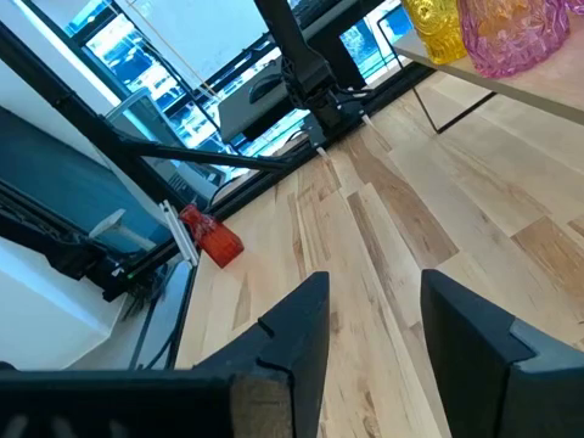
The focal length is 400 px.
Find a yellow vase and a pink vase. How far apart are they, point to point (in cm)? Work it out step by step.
Yellow vase: pixel (434, 40), depth ≈ 35.3 cm
Pink vase: pixel (516, 29), depth ≈ 26.5 cm
Gap in the image plane ≈ 4.7 cm
Depth gap = 35.3 − 26.5 = 8.8 cm
Straight-line distance = √(gap in the image plane² + depth gap²) = √(4.7² + 8.8²) = 10.0 cm
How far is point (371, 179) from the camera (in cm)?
60.0
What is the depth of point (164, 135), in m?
1.999
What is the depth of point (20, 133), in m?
2.998
